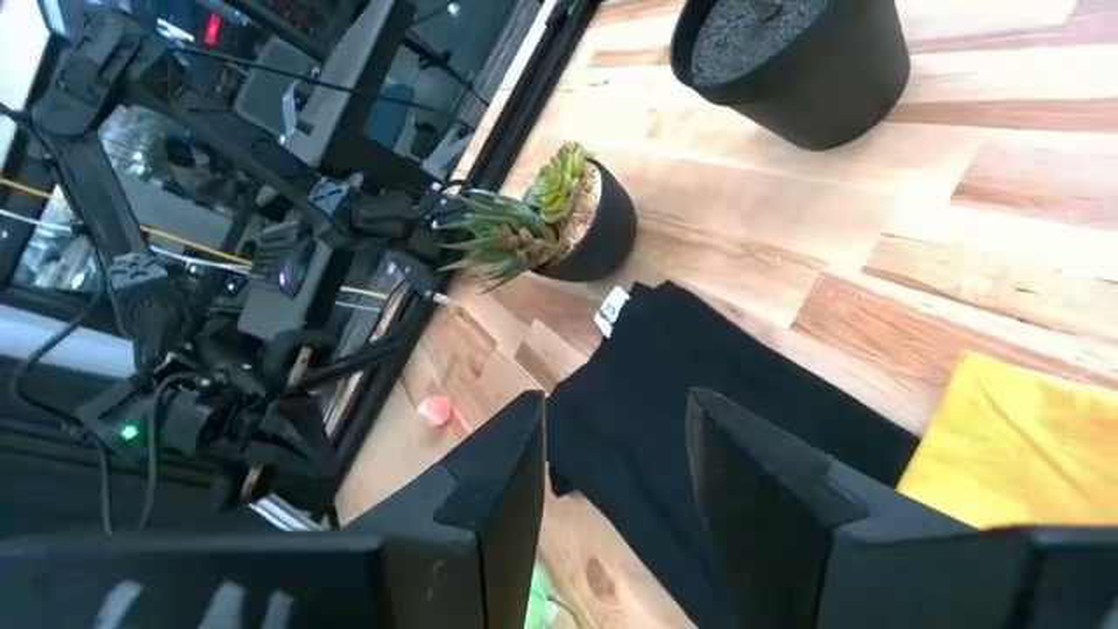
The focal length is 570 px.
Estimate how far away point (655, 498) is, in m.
0.339
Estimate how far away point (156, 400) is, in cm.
45.1
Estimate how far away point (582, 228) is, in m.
0.428
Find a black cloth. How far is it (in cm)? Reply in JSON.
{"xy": [673, 350], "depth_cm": 37.8}
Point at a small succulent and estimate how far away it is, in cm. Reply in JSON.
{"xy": [552, 191], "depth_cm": 44.5}
